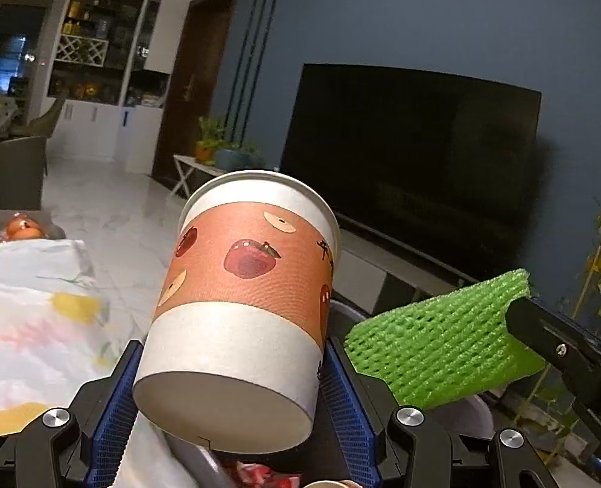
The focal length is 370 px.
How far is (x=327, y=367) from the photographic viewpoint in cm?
10.2

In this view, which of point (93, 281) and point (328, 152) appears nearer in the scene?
point (93, 281)

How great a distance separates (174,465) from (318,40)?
2492 millimetres

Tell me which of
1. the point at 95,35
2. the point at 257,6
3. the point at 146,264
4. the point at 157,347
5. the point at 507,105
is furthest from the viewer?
the point at 95,35

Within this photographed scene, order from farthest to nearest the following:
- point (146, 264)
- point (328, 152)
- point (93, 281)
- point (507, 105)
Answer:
point (328, 152) → point (146, 264) → point (507, 105) → point (93, 281)

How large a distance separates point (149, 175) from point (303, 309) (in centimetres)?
435.4

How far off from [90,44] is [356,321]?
4.85 meters

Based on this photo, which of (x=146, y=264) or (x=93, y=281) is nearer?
(x=93, y=281)

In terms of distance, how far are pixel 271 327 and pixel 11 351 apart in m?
0.24

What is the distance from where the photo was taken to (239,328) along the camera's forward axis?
0.279ft

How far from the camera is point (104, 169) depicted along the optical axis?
3681 mm

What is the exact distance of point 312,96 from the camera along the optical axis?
6.636ft

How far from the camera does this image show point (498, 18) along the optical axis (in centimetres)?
131.2

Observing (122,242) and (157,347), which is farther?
(122,242)

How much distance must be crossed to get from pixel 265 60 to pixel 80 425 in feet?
9.59

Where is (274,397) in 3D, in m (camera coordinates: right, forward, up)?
(-0.005, 0.080, -0.036)

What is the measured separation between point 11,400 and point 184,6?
4.63 m

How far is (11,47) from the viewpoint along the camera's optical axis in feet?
9.58

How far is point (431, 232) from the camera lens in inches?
60.32

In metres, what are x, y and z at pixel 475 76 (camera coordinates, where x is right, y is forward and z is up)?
(0.844, 1.447, 0.767)

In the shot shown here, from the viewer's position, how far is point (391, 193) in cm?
168.1

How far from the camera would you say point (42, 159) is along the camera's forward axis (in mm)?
1630

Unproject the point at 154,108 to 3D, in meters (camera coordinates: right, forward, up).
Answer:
(-1.670, 3.912, 1.640)
